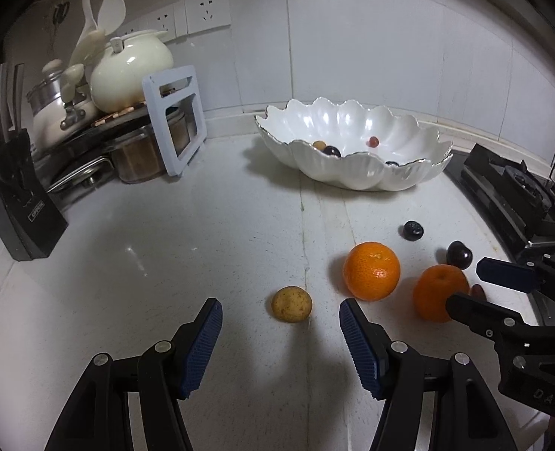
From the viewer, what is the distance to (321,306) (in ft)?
0.53

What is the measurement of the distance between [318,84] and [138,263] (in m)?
0.44

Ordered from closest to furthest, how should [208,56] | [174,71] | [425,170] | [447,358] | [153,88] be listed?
[447,358] < [425,170] < [153,88] < [174,71] < [208,56]

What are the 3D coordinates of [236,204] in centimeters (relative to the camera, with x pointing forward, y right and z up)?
(26.8, -4.9, 2.5)

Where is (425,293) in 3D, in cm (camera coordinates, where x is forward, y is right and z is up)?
(13.2, 10.4, -4.6)

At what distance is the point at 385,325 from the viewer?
0.473 ft

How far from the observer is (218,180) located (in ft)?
1.04

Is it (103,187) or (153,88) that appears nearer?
(153,88)

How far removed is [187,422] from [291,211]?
0.722ft

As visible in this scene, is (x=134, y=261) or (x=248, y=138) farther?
(x=248, y=138)

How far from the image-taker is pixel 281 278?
185 mm

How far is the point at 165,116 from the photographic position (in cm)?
26.2

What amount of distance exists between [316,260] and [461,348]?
0.15 m

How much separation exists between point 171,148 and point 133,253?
15.8 centimetres

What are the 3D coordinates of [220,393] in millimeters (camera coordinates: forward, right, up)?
(117, -38, -108)

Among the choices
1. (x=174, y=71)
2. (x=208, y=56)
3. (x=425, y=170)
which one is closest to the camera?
(x=425, y=170)

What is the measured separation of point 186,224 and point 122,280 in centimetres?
9.5

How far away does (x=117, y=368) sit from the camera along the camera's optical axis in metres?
0.06

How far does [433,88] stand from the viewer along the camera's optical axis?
1.167ft

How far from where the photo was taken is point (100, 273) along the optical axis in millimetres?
199

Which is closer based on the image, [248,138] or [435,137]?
[435,137]

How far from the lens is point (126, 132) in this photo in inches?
10.94

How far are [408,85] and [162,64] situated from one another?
472 millimetres
